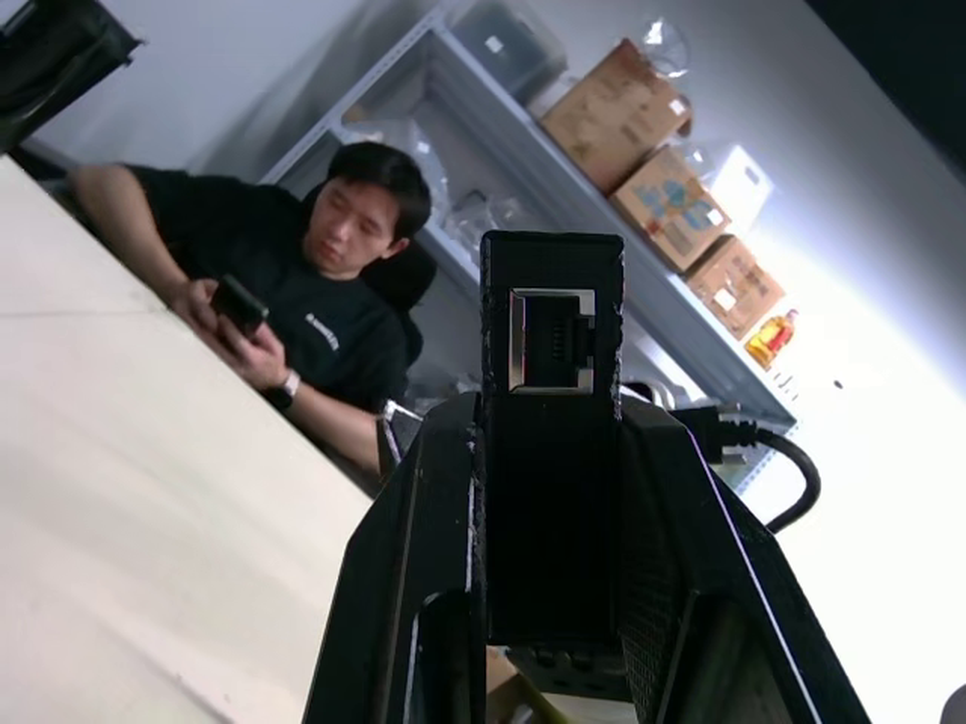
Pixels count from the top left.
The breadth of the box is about 0.8 inches.
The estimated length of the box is 2.3 inches.
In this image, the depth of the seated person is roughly 43.6 inches.
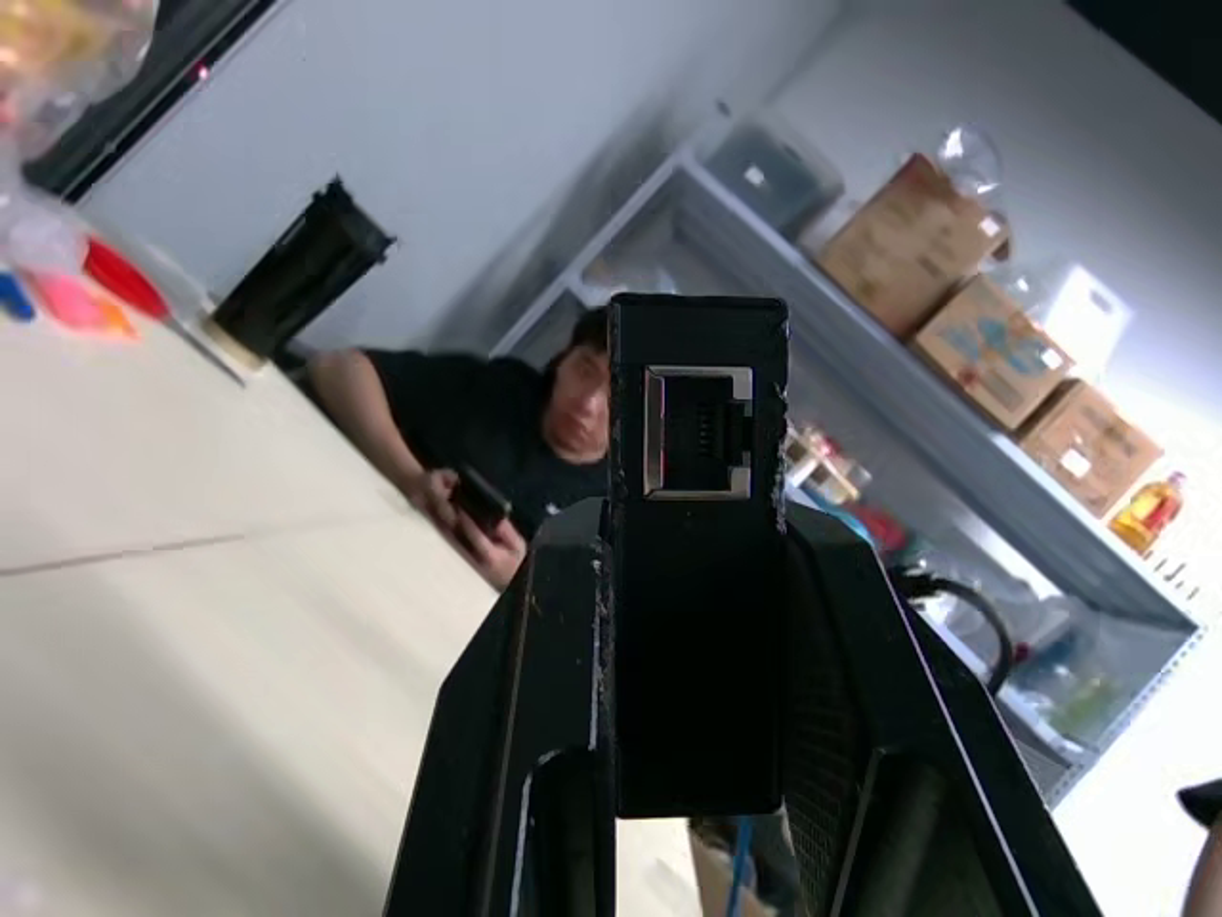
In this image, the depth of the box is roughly 3.3 inches.
